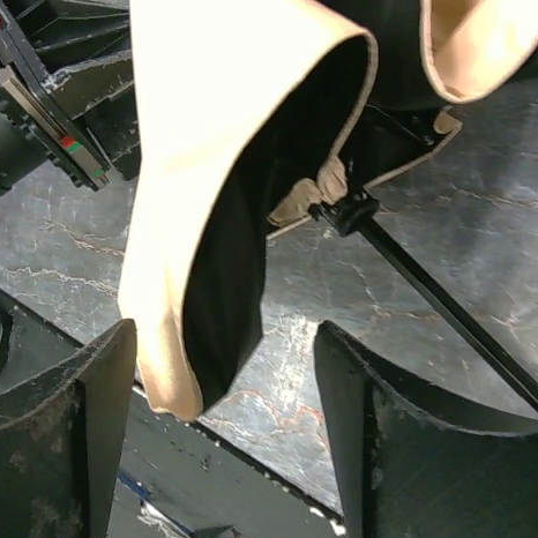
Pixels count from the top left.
Input: Could you estimate how far the black shaft near <424, 283> is from the camera?
[A] 7.6 in
[B] 16.2 in
Output: A
Input: For the black shaft near <424, 283>, what's the left/right correction for the gripper?
[A] left 3.4 in
[B] right 3.4 in
Output: B
